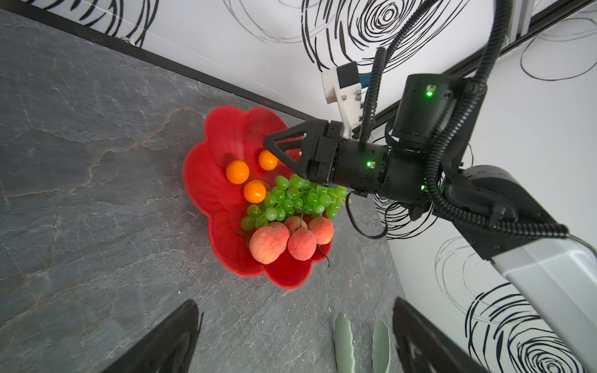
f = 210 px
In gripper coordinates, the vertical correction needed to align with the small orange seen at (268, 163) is 2.9 cm down.
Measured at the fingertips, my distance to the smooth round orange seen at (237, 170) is 22.6 cm.
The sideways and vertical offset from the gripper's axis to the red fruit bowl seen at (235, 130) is 8.6 cm to the left and 2.3 cm up.
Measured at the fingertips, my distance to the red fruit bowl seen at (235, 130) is 26.4 cm.
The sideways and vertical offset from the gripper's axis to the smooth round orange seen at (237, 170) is 7.9 cm to the left and 2.1 cm down.
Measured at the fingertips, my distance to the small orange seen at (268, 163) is 26.3 cm.
